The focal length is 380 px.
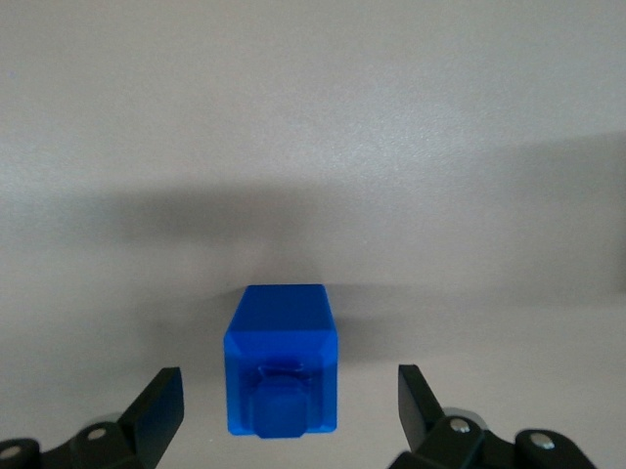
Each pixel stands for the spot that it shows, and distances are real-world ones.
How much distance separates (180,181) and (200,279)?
0.186 feet

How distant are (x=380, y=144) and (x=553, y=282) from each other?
134 mm

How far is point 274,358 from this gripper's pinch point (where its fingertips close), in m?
0.011

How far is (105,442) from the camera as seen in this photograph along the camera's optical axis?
0.093 metres

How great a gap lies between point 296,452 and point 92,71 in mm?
249

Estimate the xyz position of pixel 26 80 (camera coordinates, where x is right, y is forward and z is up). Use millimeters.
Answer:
(-152, 196, 81)

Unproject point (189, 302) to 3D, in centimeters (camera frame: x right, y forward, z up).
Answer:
(-7.4, 21.7, -3.9)

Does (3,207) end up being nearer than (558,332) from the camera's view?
Yes

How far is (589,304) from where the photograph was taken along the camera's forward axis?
8.96 inches

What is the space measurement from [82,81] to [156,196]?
0.070m

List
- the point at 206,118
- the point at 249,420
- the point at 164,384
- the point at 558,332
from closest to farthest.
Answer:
the point at 164,384 → the point at 249,420 → the point at 206,118 → the point at 558,332

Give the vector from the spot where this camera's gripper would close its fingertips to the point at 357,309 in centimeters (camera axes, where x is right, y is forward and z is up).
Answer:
(3.3, 6.7, 1.0)

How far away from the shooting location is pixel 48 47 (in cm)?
19.4

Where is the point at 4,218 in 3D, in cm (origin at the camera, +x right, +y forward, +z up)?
(-17.2, 20.5, 0.9)

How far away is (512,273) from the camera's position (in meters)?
0.223

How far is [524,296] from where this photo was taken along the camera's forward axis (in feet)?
0.738

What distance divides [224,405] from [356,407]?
0.080 metres

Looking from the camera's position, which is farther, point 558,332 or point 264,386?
point 558,332

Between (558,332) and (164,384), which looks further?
(558,332)

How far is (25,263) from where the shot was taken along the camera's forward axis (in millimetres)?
209

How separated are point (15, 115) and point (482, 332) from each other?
28.9 centimetres

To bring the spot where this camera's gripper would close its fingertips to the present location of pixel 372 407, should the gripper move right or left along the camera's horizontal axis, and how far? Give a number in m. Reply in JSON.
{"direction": "right", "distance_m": 0.043}

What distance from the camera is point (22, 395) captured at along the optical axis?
8.66 inches

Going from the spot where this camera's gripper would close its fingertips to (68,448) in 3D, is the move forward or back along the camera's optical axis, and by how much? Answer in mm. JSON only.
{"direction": "back", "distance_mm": 63}

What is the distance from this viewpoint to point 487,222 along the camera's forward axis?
218 mm

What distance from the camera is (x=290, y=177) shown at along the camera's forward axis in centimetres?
20.9

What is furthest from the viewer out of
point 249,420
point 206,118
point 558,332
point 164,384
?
point 558,332
